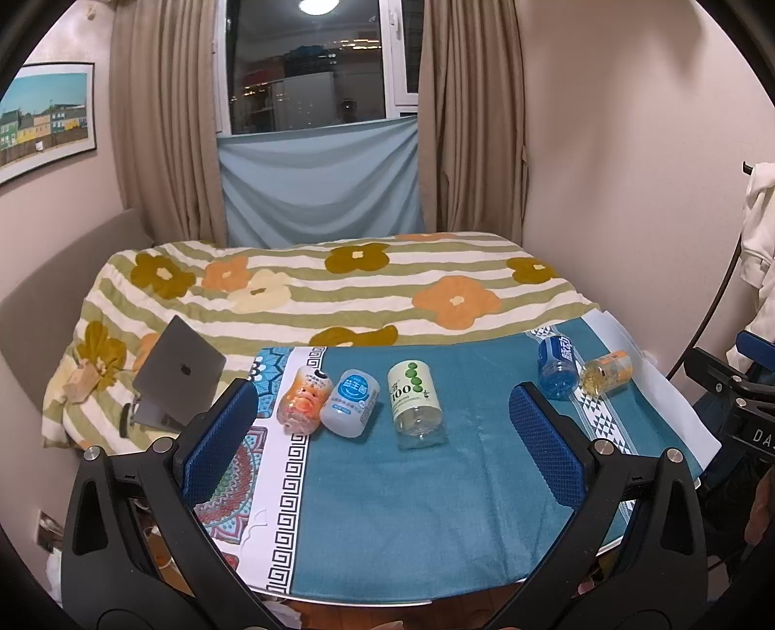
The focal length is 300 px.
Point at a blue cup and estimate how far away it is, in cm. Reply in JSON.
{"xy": [557, 366], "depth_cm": 37.3}
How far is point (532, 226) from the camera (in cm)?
139.7
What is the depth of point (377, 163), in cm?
148.9
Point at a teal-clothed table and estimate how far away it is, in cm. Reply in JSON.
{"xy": [436, 508], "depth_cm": 27.4}
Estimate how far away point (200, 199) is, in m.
1.29
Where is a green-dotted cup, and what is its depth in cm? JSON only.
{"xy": [416, 403], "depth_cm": 34.1}
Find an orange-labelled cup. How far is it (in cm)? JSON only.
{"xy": [304, 398], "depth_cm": 36.0}
